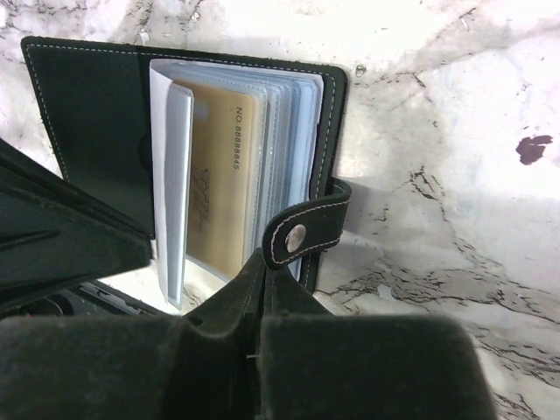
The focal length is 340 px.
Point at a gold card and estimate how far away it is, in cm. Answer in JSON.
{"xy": [222, 114], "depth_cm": 13.5}
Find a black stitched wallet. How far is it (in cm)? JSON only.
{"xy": [94, 87], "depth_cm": 18.3}
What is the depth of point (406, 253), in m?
0.14
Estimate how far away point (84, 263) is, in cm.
13.6
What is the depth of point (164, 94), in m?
0.13
